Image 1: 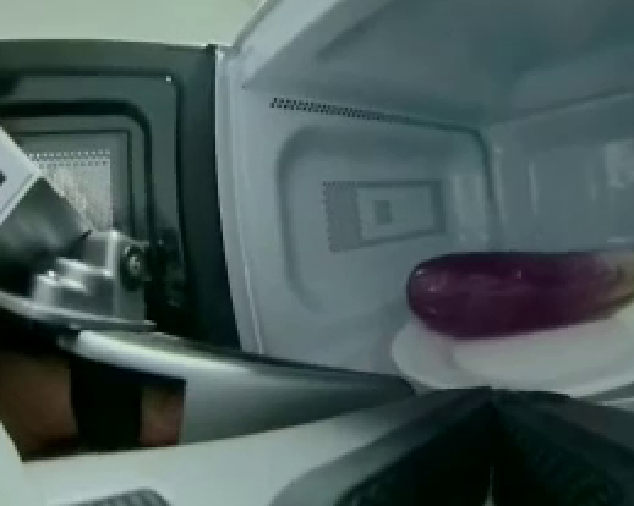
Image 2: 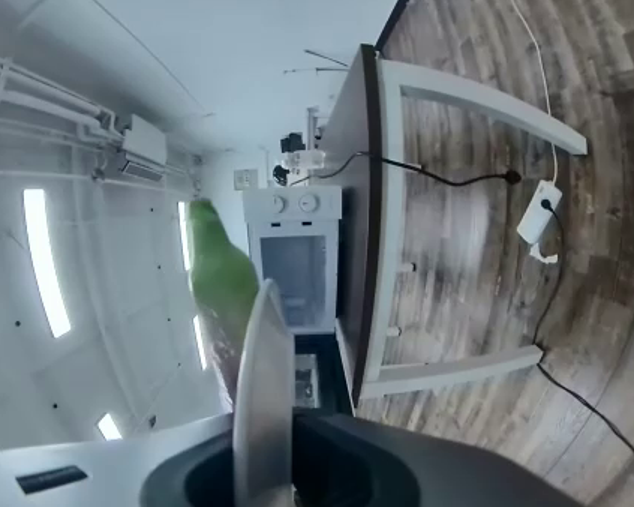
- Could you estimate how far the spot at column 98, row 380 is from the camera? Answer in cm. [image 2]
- Approx. 182 centimeters
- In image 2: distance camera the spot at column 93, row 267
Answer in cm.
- Approx. 202 centimeters
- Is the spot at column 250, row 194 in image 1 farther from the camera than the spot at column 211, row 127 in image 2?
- No
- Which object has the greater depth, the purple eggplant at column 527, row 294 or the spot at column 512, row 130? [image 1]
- The spot at column 512, row 130
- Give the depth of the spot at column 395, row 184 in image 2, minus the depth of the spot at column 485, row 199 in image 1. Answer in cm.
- 6 centimeters
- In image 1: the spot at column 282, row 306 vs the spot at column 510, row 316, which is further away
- The spot at column 282, row 306
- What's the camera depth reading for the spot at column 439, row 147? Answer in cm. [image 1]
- Approx. 33 centimeters
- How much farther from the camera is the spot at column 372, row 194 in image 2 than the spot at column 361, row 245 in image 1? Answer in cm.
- 10 centimeters
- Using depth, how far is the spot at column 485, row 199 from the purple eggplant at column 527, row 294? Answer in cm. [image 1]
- Approx. 22 centimeters
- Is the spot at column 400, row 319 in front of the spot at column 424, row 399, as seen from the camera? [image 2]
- No
